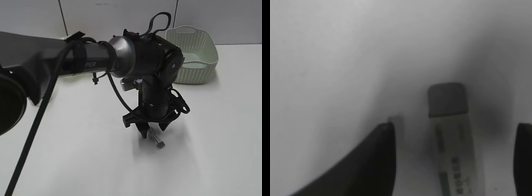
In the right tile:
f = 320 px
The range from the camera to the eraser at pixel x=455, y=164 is 11 cm.
